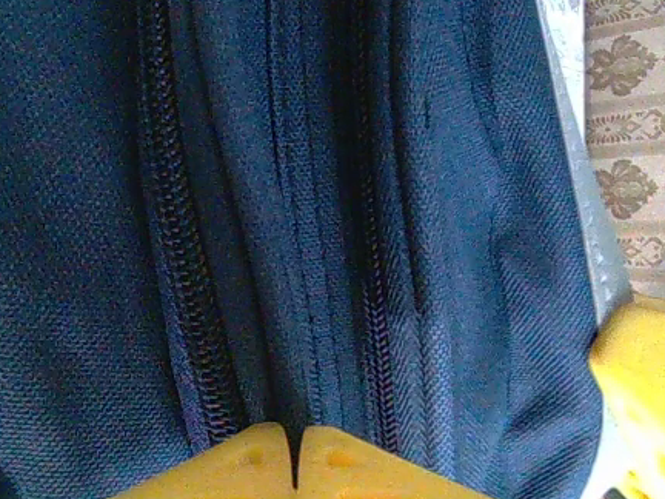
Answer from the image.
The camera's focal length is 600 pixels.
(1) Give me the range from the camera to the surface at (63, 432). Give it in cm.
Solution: About 8.6 cm
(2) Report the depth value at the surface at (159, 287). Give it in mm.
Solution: About 91 mm
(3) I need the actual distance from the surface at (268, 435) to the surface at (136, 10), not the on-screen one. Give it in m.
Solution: About 0.067 m
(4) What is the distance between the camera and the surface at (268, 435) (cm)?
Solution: About 8.6 cm
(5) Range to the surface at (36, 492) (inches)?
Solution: About 3.3 in
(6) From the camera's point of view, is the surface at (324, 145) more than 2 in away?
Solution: Yes
